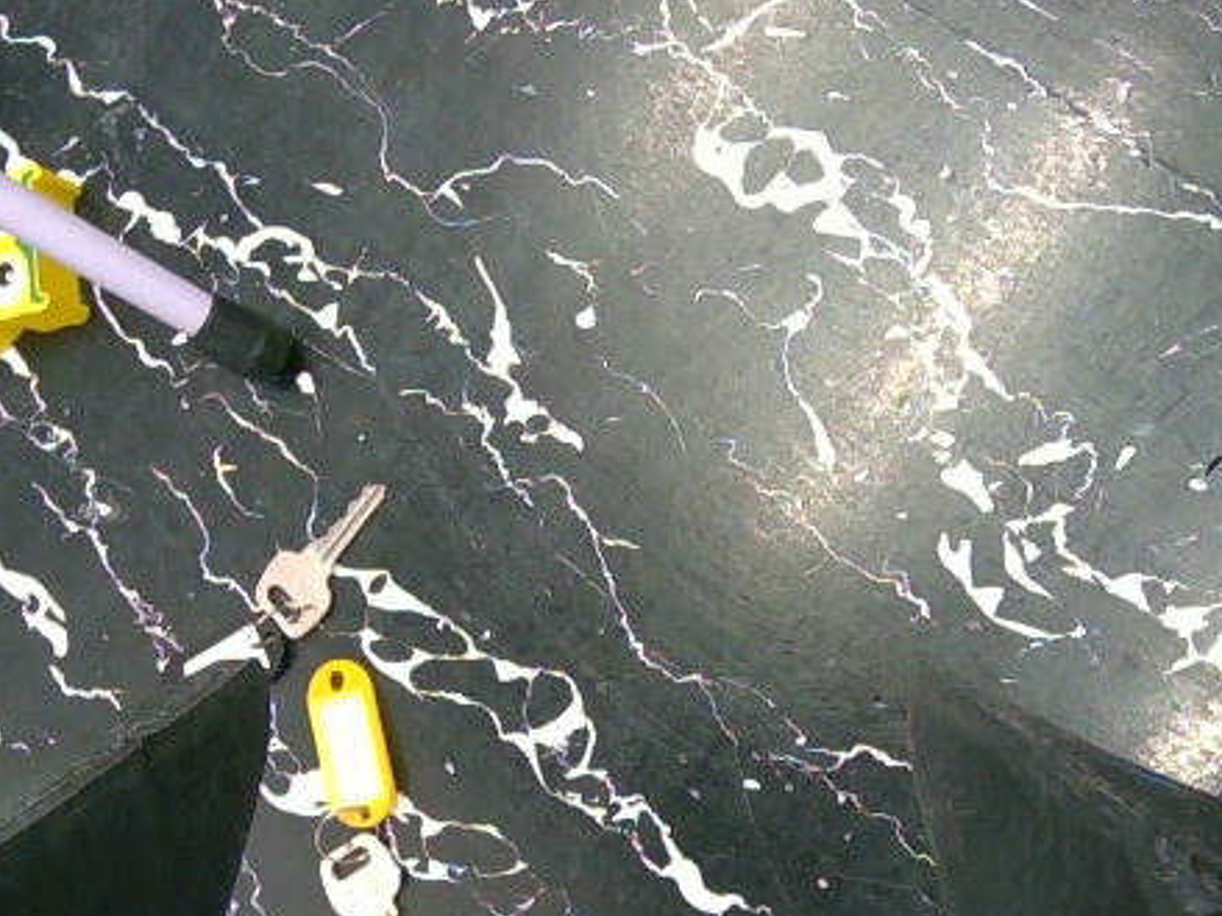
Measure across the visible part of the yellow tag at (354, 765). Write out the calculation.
Physical size ≈ 5.0 cm
Edges: (333, 660), (368, 829)
Size in the image = √((368 − 333)² + (829 − 660)²) = 173 px
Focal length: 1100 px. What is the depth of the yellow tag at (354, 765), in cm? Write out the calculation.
Depth = focal length × physical size / size in the image = 1100 × 5.0 / 173 = 31.8 cm
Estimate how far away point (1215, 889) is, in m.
0.074
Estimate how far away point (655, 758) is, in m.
0.291
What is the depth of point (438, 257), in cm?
31.8
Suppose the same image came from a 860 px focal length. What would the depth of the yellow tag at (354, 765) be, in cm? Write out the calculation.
Depth = focal length × physical size / size in the image = 860 × 5.0 / 173 = 24.9 cm
